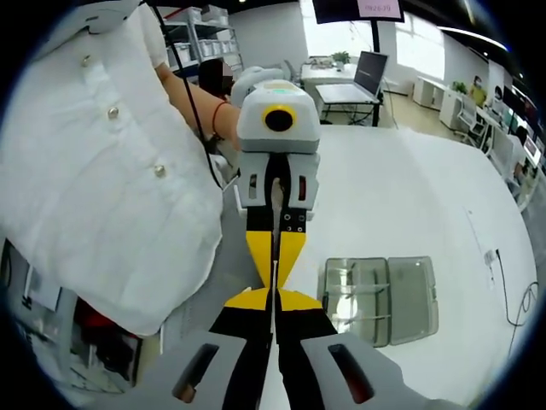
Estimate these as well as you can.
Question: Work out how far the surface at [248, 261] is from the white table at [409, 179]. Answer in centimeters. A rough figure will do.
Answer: 52

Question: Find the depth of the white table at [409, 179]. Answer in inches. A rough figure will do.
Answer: 17

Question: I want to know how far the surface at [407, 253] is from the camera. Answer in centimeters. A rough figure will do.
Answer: 31

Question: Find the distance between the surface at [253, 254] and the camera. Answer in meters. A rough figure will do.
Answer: 0.14

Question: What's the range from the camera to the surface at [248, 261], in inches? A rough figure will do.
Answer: 13

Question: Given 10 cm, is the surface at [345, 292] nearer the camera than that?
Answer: no

